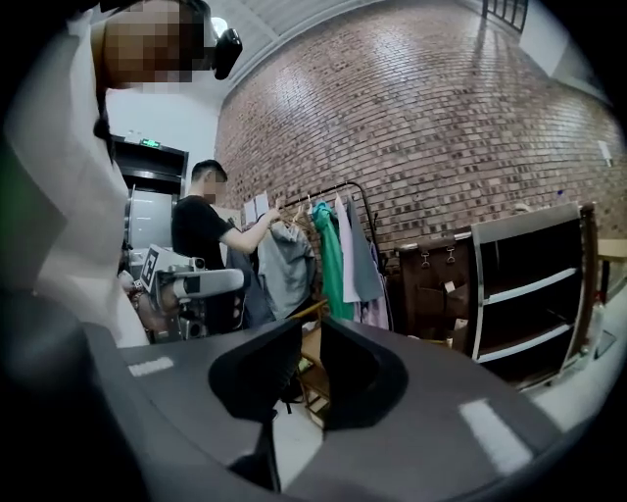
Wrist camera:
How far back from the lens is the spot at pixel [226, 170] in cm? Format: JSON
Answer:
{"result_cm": 198.0}
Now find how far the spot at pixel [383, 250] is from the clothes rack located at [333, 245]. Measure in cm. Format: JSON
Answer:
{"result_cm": 46.7}
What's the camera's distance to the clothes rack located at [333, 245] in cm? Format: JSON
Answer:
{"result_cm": 78.0}
